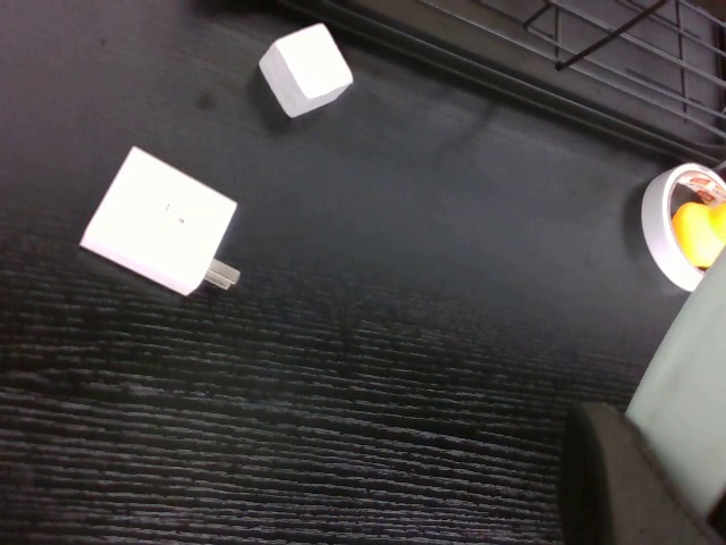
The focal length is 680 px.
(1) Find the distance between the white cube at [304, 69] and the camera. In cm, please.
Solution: About 37 cm from the camera.
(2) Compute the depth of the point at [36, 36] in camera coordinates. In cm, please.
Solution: Roughly 33 cm.
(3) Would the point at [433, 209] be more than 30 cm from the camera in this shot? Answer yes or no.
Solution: Yes
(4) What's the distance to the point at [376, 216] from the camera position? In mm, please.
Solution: Estimated at 408 mm.
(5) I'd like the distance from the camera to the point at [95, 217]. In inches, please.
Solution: That's 12 in.
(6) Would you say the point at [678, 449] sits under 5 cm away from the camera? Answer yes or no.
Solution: No
